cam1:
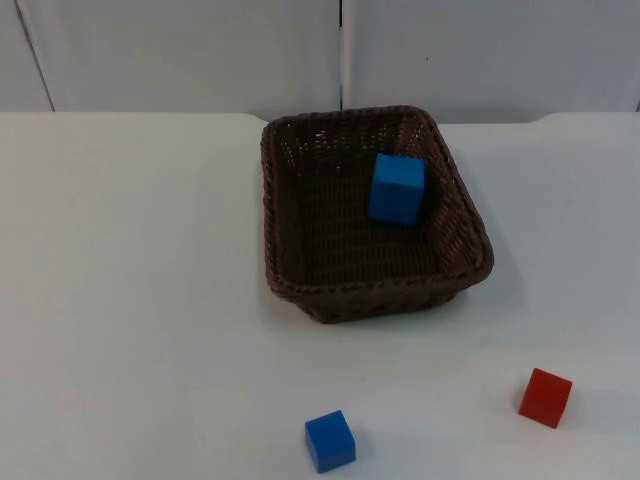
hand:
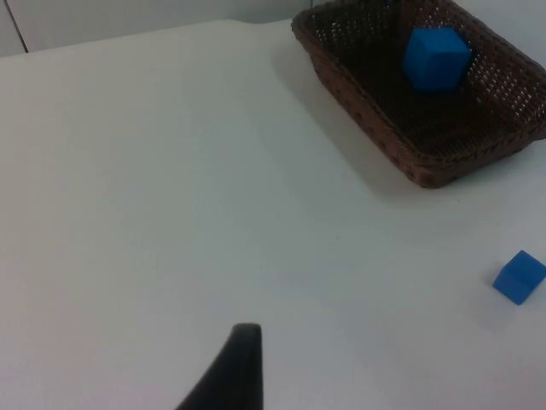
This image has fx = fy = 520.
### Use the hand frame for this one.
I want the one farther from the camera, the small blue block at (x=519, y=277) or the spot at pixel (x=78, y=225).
the spot at pixel (x=78, y=225)

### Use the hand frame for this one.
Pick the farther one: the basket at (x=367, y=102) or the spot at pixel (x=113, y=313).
the basket at (x=367, y=102)

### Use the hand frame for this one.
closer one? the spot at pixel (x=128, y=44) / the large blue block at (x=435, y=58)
the large blue block at (x=435, y=58)

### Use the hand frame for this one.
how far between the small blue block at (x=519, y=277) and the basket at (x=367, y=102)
8.4 in

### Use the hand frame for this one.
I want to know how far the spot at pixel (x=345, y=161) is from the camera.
22.0 in

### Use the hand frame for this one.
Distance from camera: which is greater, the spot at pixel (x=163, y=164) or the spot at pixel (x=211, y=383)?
the spot at pixel (x=163, y=164)

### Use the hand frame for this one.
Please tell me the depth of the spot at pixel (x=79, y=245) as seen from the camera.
19.1 in

